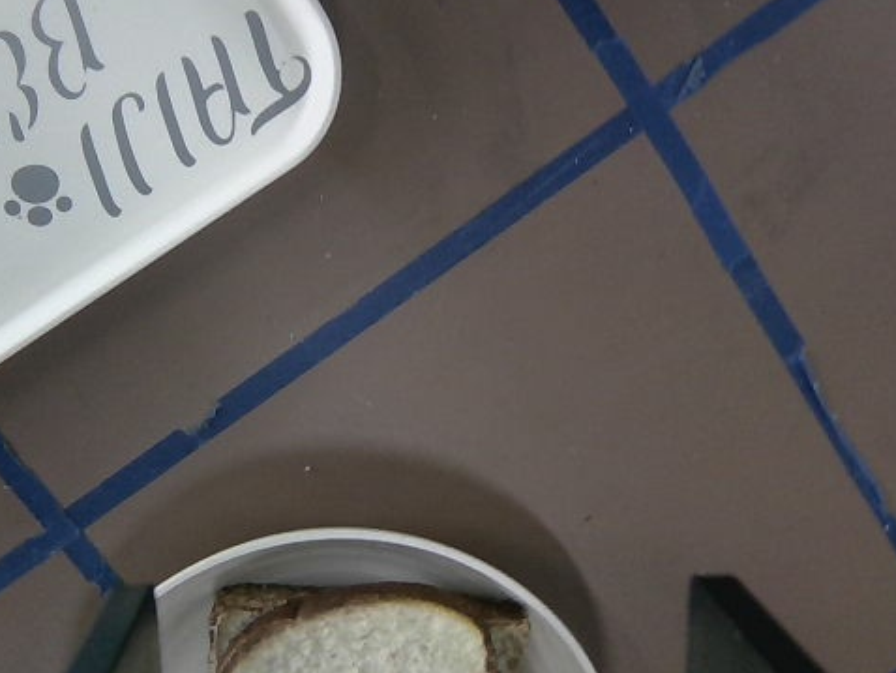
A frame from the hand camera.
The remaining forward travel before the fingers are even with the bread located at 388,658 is 4.9 inches.
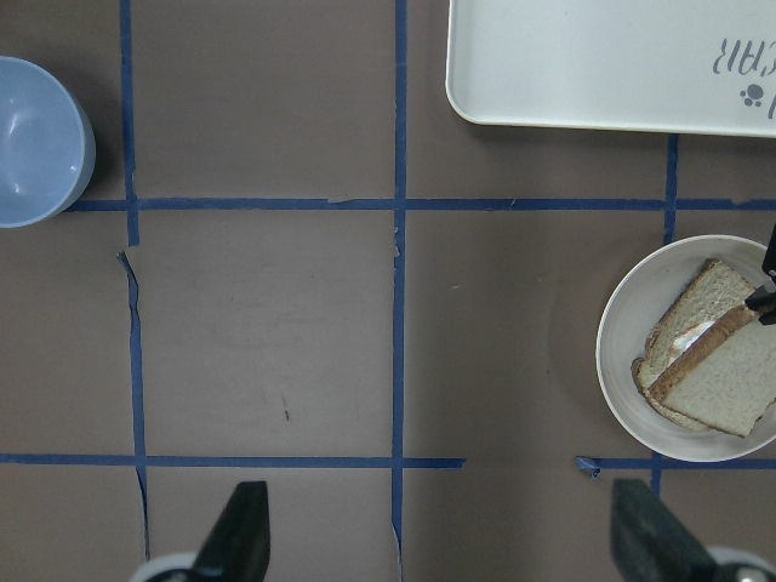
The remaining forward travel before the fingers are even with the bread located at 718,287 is 12.9 inches.
